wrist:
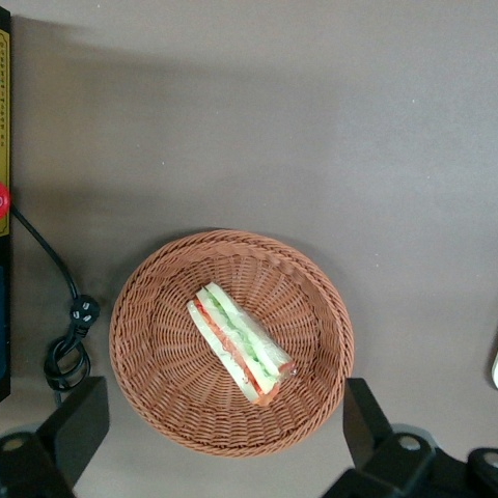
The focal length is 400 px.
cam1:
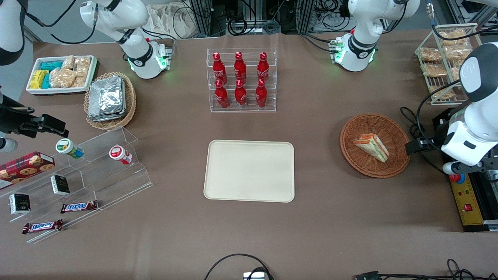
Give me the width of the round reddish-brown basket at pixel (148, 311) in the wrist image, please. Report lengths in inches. ~11 inches
